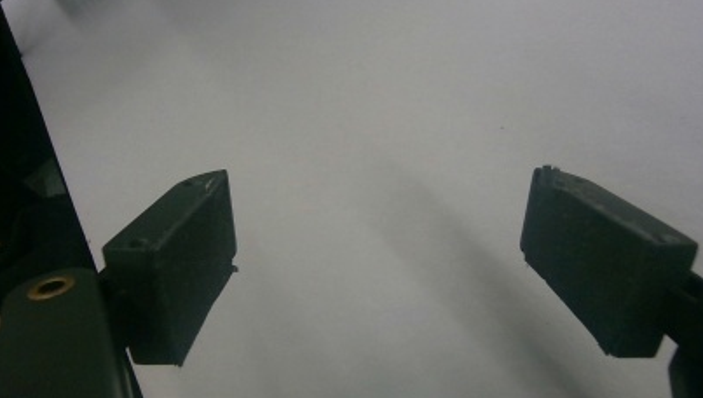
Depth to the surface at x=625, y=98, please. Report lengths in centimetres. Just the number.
14.6
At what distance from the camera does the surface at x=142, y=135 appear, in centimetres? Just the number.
24.1
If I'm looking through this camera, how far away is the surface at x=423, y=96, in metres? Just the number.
0.180
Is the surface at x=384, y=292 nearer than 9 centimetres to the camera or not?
no
